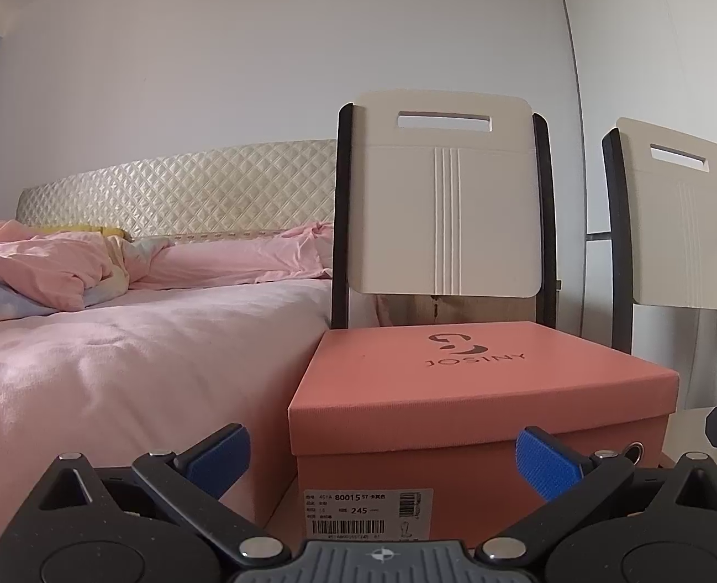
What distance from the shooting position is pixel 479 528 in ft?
0.780

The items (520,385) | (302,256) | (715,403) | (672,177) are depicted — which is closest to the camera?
(520,385)

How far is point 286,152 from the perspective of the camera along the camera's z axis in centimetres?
135.9

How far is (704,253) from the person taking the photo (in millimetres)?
530

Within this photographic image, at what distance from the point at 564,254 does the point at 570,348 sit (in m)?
1.176

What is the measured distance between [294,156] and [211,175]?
307 mm

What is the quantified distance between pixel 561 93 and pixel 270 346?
60.41 inches

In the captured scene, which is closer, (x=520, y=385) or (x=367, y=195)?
(x=520, y=385)

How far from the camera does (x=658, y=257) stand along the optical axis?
21.25 inches

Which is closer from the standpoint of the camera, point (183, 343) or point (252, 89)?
point (183, 343)

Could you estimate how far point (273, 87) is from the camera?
1436 millimetres

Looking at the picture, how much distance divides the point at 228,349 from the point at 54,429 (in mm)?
186

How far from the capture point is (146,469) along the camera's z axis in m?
0.082

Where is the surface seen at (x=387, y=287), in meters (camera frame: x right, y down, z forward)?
(0.041, -0.006, 0.587)

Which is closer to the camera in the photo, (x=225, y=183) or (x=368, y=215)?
(x=368, y=215)

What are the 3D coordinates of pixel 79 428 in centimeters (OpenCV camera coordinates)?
(-12.6, 5.7, 14.6)

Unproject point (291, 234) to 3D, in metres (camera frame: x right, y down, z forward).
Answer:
(-0.212, -0.184, 1.301)

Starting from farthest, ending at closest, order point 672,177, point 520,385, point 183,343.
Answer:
point 672,177 > point 183,343 > point 520,385

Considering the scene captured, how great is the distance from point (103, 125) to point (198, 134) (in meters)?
0.546

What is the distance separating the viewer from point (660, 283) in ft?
1.762

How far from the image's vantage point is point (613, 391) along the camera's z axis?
24.2 cm

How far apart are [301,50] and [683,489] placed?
171.3cm

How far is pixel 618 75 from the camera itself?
3.301 ft
